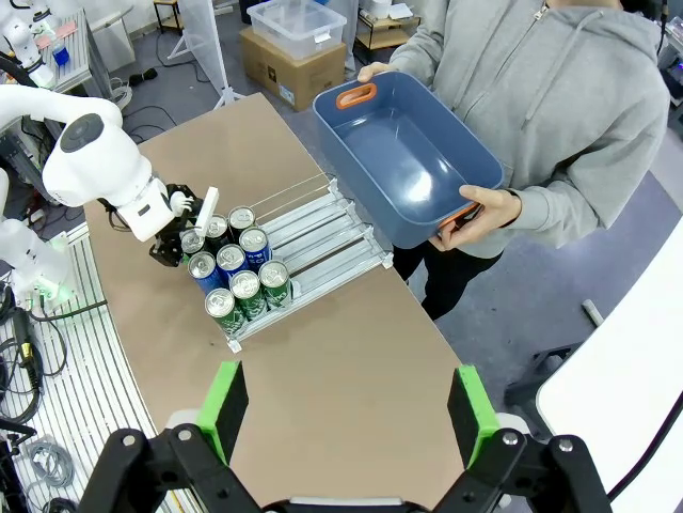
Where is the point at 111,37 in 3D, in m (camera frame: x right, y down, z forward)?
(-1.737, -1.738, 2.175)

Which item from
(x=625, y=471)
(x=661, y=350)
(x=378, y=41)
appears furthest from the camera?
(x=378, y=41)

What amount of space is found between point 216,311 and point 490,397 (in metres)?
1.405

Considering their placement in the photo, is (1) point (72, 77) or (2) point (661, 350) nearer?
(2) point (661, 350)

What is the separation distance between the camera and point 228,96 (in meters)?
2.023

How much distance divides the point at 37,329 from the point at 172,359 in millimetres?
531

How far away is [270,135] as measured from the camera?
972mm

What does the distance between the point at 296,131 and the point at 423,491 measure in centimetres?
198.0

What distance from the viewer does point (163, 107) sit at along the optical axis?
2224 mm

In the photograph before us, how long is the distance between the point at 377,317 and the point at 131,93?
2.460 metres

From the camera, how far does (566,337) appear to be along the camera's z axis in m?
1.702

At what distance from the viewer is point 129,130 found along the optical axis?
214.2 centimetres

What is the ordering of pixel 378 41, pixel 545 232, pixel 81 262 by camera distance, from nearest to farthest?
pixel 545 232, pixel 81 262, pixel 378 41

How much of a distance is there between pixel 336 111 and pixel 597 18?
460 mm

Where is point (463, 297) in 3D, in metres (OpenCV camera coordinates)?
(0.591, 0.147, 1.768)

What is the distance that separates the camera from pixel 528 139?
1.812ft

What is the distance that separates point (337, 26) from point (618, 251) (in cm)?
211.4

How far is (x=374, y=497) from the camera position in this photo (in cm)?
62.1

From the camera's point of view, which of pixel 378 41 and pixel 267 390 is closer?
pixel 267 390

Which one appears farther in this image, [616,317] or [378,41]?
[378,41]

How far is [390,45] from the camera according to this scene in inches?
90.93

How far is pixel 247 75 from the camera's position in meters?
2.346

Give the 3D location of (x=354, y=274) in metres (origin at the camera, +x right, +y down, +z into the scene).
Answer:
(0.031, 0.015, 0.803)
